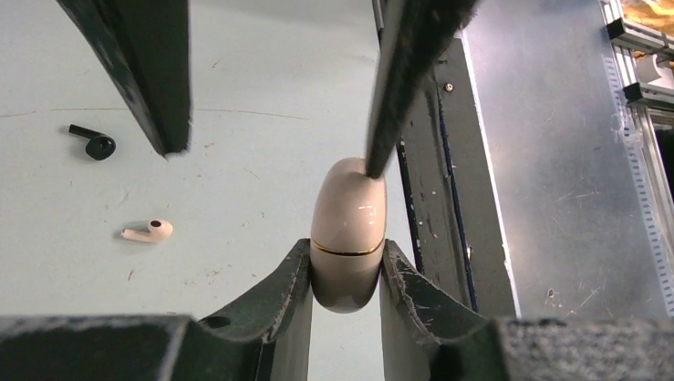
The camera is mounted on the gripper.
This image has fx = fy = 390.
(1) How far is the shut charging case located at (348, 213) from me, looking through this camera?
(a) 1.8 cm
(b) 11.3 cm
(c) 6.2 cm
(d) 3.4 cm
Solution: b
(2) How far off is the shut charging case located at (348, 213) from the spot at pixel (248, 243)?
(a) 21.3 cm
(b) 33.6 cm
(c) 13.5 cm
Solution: a
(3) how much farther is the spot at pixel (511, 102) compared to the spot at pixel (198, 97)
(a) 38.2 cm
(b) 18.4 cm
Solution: b
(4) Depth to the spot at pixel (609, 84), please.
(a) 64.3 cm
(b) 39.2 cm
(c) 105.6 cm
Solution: a
